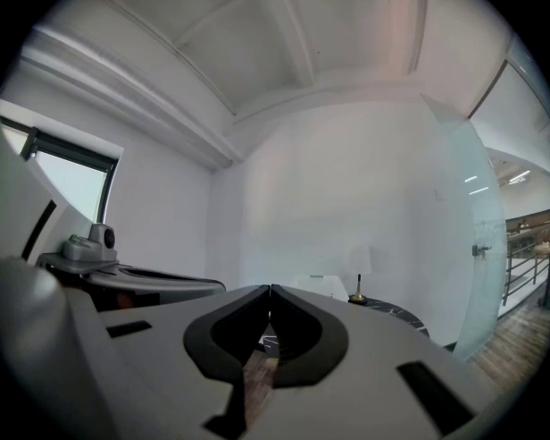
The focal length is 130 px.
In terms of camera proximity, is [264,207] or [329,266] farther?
[264,207]

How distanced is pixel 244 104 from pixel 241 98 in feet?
0.38

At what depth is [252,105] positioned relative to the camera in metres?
1.69

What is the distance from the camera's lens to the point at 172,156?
115.4 cm

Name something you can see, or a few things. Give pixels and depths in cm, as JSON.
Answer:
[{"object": "basket", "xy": [320, 283], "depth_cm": 73.2}]

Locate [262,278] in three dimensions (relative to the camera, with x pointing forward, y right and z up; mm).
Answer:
(1146, -107, -522)

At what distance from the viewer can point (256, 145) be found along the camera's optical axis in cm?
139.2

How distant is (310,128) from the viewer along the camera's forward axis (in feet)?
3.83

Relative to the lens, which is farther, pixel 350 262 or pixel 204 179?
pixel 204 179

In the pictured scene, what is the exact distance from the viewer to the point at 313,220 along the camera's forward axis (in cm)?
104.7

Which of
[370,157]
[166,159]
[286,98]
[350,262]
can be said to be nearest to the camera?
[350,262]

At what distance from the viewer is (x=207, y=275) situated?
4.639ft

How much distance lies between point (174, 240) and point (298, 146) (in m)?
1.53

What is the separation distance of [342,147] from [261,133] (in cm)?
91.3

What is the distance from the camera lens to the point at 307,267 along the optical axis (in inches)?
39.82

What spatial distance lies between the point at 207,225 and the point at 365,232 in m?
1.60

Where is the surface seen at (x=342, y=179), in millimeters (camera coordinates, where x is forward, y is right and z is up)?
(996, 542, 326)

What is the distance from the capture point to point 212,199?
153.3 centimetres
